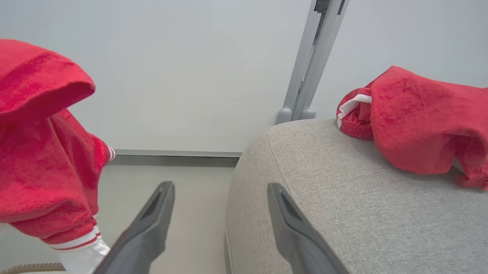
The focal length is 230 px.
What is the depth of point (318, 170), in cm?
28.3
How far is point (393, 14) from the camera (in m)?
0.510
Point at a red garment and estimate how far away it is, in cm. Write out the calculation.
Position in the image: (433, 121)
Edge pixels: (419, 173), (439, 81)
Span in the image = √((439 - 419)² + (173 - 81)²) = 94 px
Physical span ≈ 9.4 cm
Distance = focal length · physical span / span in the image = 230 · 9.4 / 94 = 23.0 cm
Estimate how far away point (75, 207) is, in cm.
21.1
